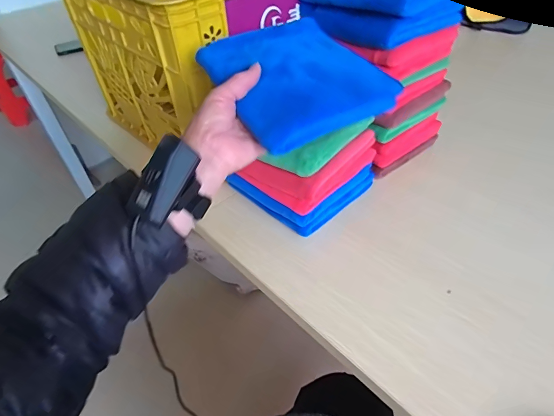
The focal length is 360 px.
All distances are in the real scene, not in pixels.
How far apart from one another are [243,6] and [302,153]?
22.6 cm

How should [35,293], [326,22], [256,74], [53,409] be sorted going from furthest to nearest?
[326,22] > [256,74] > [35,293] > [53,409]

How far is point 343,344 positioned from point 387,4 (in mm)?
425

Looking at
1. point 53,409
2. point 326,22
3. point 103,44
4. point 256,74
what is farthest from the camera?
point 103,44

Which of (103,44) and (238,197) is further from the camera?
(103,44)

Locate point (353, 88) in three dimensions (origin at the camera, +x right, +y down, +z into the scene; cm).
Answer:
(8.0, -12.4, 37.3)

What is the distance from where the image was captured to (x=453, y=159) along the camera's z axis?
68.9 cm

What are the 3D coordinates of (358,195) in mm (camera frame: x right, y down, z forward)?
(132, -21, 579)

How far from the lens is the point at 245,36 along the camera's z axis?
0.44m

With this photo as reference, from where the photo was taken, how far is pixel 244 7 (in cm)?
49.4

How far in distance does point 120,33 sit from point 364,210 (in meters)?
0.47

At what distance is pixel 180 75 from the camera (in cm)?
48.4

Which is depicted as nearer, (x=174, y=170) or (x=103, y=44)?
(x=174, y=170)

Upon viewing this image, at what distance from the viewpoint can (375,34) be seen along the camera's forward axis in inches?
19.03

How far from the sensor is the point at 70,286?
0.28 meters

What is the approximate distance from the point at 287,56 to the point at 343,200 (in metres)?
0.23

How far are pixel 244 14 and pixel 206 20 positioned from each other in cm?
6.2

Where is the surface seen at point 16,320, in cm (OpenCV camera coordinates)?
(-19.4, 8.4, 26.8)

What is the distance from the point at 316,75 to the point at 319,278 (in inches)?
9.69

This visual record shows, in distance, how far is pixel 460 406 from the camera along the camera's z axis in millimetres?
357

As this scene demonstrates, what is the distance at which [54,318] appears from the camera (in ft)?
0.90

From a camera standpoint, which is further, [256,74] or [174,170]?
[256,74]

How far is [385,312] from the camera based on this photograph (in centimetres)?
42.7
